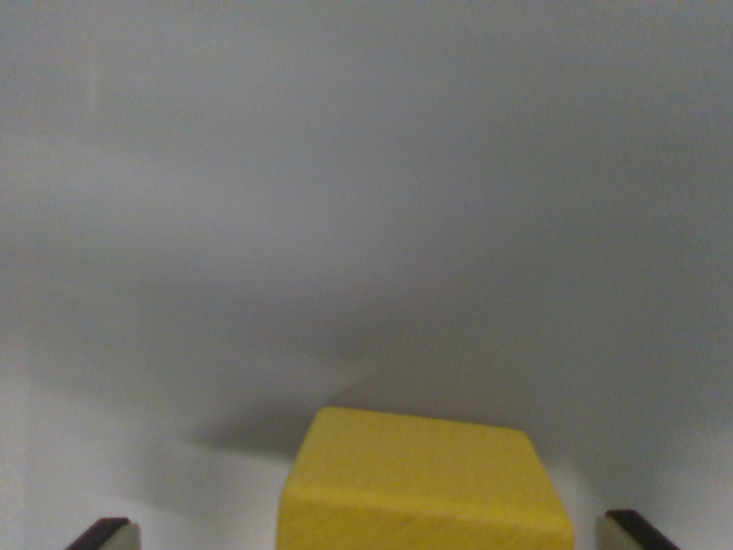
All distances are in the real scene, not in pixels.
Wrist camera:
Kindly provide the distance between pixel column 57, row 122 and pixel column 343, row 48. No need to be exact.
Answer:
6 cm
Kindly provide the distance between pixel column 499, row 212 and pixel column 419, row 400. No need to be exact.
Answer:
4 cm
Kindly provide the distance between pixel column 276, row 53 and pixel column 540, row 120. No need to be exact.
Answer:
5 cm
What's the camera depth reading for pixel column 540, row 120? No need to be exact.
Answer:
14 cm
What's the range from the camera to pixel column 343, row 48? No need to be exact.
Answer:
14 cm
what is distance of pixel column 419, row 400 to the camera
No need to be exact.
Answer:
14 cm
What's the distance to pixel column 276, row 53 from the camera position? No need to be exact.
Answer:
14 cm
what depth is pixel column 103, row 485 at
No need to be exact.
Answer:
15 cm
